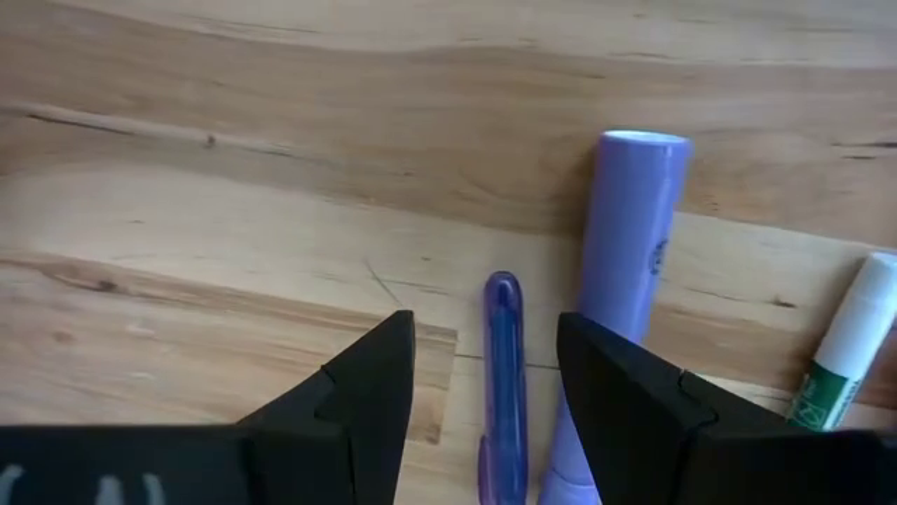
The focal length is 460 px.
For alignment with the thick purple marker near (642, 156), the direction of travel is right.
